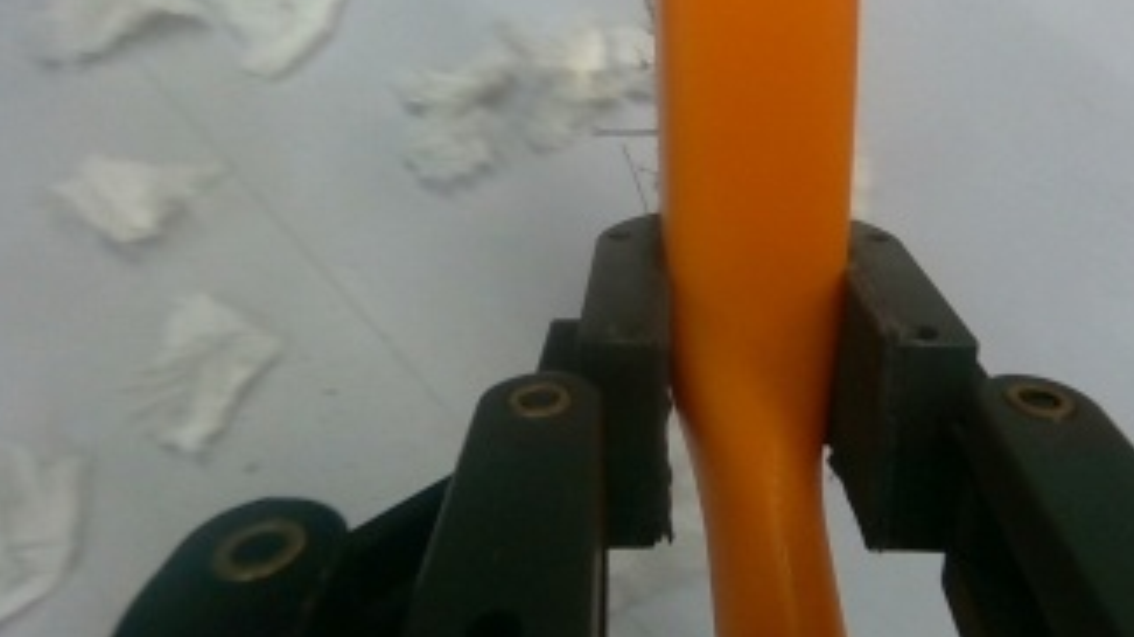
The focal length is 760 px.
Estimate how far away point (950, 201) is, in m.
0.23
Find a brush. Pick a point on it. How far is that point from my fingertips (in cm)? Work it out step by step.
Where the fingertips would meet: pixel (734, 281), depth ≈ 11.2 cm
Brush: pixel (750, 82), depth ≈ 8.1 cm
Ahead = object depth − fingertip depth = 8.1 − 11.2 = -3.1 cm
Right of the fingertips ≈ -0.1 cm
Down from the fingertips ≈ -2.3 cm
Distance = √(ahead² + right² + down²) = √((-3.1)² + (-0.1)² + (-2.3)²) = 3.9 cm
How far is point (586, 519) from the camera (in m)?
0.06
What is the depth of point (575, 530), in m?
0.06
